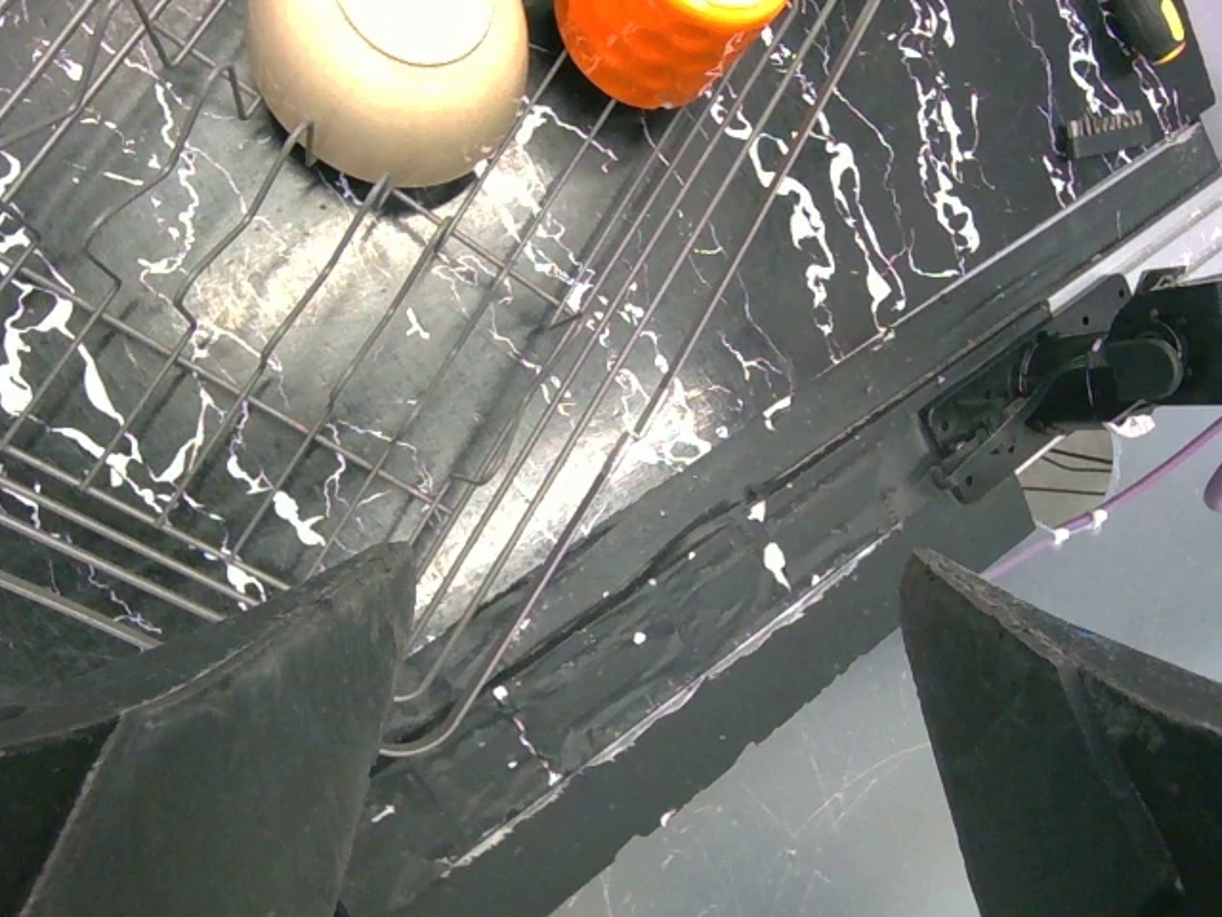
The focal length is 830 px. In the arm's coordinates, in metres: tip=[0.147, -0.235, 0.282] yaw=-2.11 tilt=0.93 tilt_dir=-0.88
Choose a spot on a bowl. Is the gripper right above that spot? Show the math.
Bowl: pixel (386, 71)
Going straight down, the gripper lands at: (428, 494)
Error right in the image ~ -0.029 m
Error up in the image ~ 0.160 m
Image right, in the arm's axes = (cos(yaw), sin(yaw)) = (cos(-2.11), sin(-2.11)) = (-0.513, -0.858)
Image up, in the arm's axes = (-sin(yaw), cos(yaw)) = (0.858, -0.513)
Move = error right * image right + error up * image up = -0.029 * (-0.513, -0.858) + 0.160 * (0.858, -0.513) = (0.152, -0.057) m
Goal = tip + move = (0.147, -0.235) + (0.152, -0.057) = (0.299, -0.292) m
Distance to move = sqrt(0.152**2 + (-0.057)**2) = 0.162 m
Lined up (within 0.02 m)? 0.162 >= 0.02, so no
